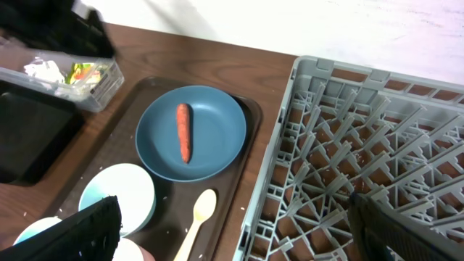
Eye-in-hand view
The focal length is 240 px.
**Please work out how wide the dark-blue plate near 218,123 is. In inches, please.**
8.0 inches

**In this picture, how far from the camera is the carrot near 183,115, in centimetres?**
47.4 centimetres

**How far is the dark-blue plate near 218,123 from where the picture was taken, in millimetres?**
485 millimetres

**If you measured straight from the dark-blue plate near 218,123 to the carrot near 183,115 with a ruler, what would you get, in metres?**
0.073 metres

